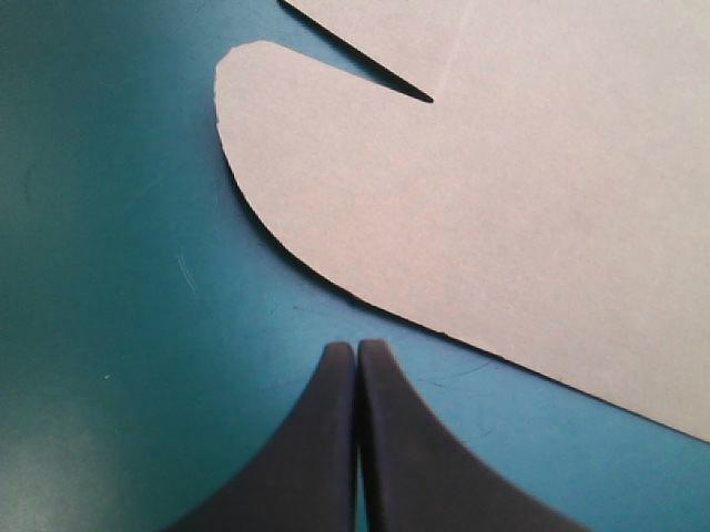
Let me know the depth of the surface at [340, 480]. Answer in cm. 6.9
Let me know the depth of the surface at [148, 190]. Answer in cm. 22.0
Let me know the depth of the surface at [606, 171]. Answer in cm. 25.2
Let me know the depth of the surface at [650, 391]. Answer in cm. 22.1
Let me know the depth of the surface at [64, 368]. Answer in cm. 19.5
